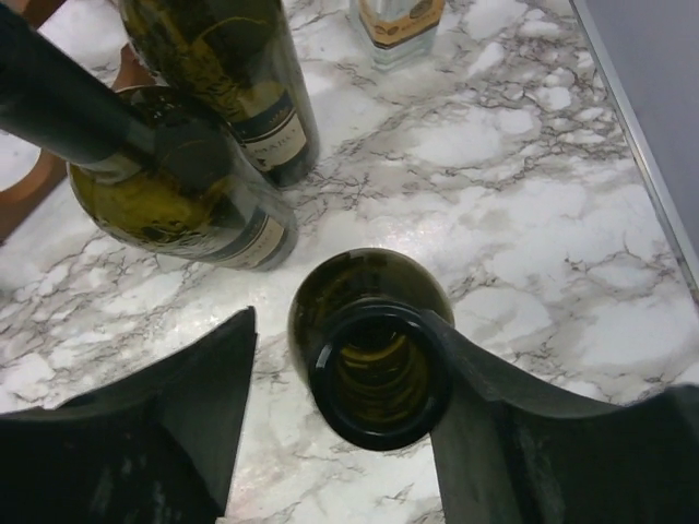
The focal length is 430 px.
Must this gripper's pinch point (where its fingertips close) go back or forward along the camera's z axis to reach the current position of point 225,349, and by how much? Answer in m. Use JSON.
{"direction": "back", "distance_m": 0.033}

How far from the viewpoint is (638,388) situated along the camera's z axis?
0.36m

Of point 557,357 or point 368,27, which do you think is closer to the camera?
point 368,27

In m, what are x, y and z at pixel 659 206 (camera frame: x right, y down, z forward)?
(0.271, -0.052, 0.374)

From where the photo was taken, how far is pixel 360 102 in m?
0.38

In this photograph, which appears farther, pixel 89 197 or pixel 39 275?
pixel 39 275

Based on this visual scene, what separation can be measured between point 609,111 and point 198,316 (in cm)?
40.7

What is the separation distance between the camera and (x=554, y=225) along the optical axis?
371mm

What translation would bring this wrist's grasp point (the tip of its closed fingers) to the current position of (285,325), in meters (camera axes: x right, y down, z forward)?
(-0.052, 0.033, 0.220)

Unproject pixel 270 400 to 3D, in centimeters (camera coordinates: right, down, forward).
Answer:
(-7.0, 11.5, 36.5)

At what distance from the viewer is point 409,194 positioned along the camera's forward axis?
0.38 m

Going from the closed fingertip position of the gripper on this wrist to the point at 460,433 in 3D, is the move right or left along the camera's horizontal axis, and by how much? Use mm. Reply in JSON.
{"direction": "right", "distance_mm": 30}

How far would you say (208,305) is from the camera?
1.220 feet

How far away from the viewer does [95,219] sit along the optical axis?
0.588 feet

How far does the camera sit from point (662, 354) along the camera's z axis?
14.21 inches

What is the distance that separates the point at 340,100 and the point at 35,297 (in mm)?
323

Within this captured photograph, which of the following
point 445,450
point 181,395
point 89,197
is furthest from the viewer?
point 89,197

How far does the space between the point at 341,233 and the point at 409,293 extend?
0.712 ft

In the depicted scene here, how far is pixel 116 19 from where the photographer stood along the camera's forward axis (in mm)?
393

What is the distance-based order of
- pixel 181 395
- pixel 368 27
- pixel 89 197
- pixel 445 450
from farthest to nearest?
pixel 368 27
pixel 89 197
pixel 445 450
pixel 181 395

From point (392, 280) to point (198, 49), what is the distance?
0.421 ft

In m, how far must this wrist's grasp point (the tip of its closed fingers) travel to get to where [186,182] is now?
0.08

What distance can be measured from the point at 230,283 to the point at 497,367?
312mm

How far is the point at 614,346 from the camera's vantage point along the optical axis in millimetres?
362

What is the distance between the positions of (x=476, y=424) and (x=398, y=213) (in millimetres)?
303

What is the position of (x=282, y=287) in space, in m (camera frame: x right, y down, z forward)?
(-0.061, 0.020, 0.372)

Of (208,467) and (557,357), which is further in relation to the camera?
(557,357)
